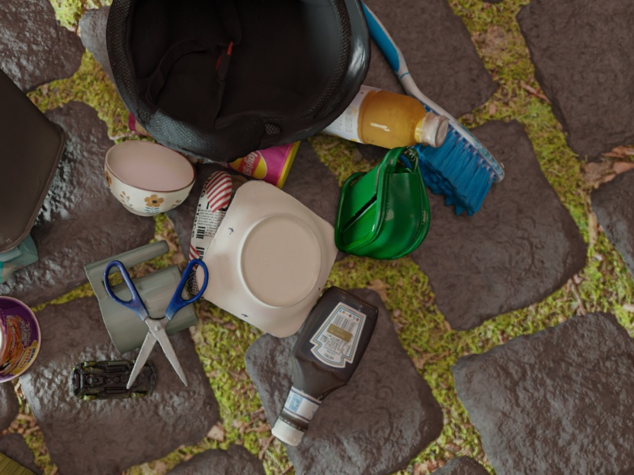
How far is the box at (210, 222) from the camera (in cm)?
86.2
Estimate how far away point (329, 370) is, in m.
0.831
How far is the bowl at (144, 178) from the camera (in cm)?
87.5
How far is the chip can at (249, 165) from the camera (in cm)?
88.4
